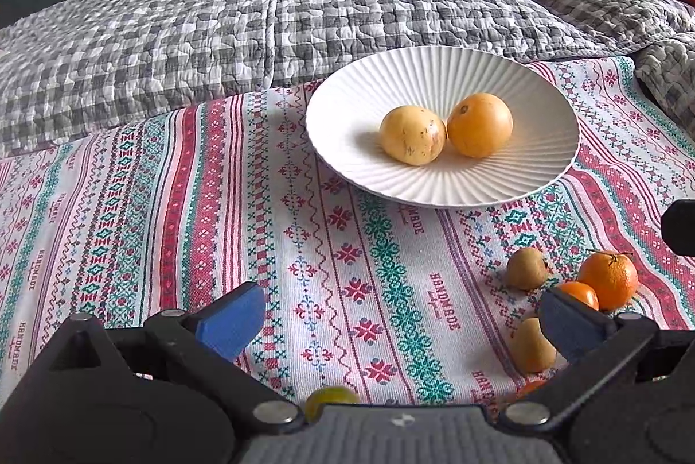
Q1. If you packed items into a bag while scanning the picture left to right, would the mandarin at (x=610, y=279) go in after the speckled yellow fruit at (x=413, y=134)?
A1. yes

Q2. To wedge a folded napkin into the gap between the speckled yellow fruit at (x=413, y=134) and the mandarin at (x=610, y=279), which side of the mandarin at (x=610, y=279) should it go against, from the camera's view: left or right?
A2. left

